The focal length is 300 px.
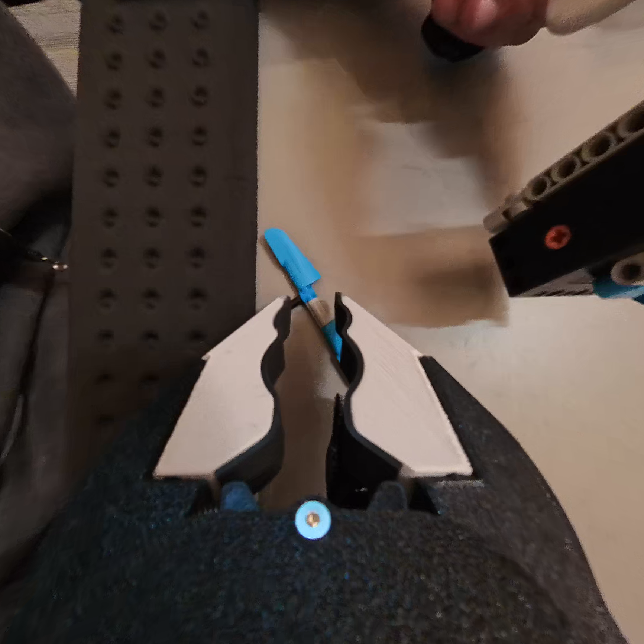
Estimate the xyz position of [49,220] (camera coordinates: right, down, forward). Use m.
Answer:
(-0.173, -0.064, 0.188)

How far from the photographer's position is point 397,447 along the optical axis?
0.07 meters

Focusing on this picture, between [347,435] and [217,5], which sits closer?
[347,435]

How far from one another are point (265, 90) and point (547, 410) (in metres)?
0.24

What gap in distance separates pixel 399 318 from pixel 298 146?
0.12 metres

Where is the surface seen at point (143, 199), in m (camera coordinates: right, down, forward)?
(-0.093, -0.064, 0.157)

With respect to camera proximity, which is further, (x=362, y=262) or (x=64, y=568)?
(x=362, y=262)

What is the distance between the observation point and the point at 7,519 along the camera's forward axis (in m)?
0.18

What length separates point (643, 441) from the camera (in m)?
0.15

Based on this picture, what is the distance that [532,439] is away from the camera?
15.8cm

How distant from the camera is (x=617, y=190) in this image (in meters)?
0.08

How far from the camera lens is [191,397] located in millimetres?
80

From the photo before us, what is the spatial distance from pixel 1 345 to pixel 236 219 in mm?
163

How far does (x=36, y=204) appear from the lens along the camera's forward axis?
18.1 cm

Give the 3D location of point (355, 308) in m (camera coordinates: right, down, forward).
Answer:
(0.013, -0.005, 0.120)

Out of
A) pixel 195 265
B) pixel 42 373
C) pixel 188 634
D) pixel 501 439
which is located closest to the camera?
pixel 188 634

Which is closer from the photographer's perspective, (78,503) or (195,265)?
(78,503)

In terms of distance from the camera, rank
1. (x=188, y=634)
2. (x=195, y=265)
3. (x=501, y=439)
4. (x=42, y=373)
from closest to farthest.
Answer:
(x=188, y=634) < (x=501, y=439) < (x=195, y=265) < (x=42, y=373)

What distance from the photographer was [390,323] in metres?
0.17

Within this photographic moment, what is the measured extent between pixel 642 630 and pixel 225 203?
302 mm

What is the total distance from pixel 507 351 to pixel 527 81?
0.15 metres

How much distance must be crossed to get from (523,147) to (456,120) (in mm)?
40

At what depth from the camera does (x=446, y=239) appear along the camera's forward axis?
16.9cm
